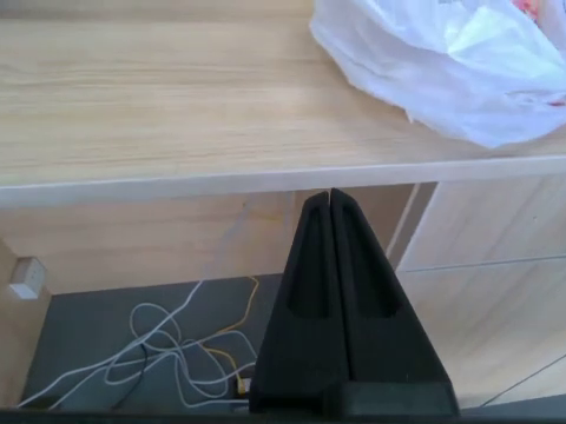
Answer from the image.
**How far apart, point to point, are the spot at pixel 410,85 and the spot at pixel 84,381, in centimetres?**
Approximately 114 centimetres.

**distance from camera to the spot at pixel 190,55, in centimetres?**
Approximately 34 centimetres.

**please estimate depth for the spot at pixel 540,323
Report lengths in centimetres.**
Approximately 56 centimetres.

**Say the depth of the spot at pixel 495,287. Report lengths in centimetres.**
Approximately 43 centimetres.

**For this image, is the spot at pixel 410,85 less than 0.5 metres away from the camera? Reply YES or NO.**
YES.

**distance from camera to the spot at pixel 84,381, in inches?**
Approximately 42 inches.

